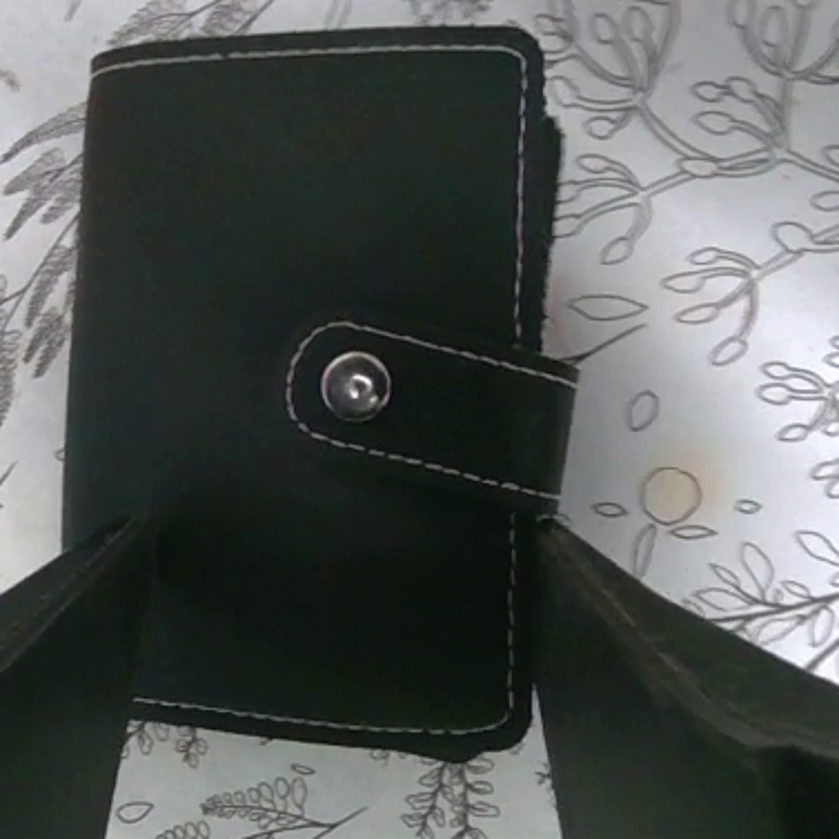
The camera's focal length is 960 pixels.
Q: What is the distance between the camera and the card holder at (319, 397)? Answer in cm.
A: Its depth is about 13.6 cm.
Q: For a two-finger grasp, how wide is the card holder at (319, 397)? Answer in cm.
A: Roughly 7.8 cm.
